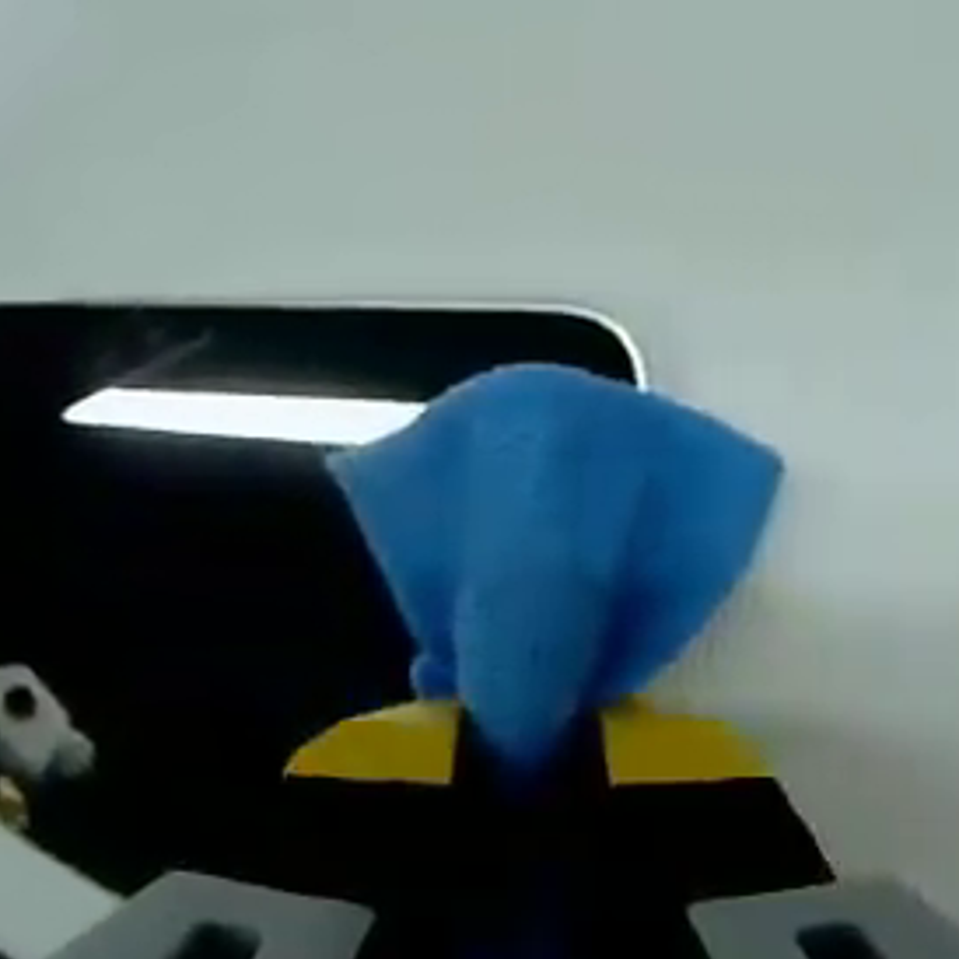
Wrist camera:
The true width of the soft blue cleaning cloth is 56 millimeters.
